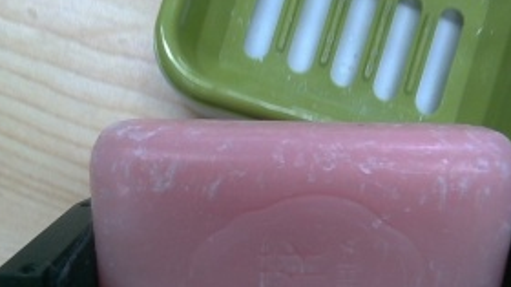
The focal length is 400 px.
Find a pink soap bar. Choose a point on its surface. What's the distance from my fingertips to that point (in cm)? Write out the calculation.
Where the fingertips would meet: at (300, 229), depth ≈ 11.2 cm
Pink soap bar: at (303, 240), depth ≈ 6.9 cm
Ahead = object depth − fingertip depth = 6.9 − 11.2 = -4.3 cm
Right of the fingertips ≈ -0.3 cm
Down from the fingertips ≈ -0.1 cm
Total distance = √(ahead² + right² + down²) = √((-4.3)² + (-0.3)² + (-0.1)²) = 4.3 cm
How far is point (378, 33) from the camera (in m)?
0.154
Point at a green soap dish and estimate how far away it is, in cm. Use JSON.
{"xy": [345, 50], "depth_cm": 15.4}
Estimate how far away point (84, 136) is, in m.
0.158
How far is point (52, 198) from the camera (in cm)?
15.8
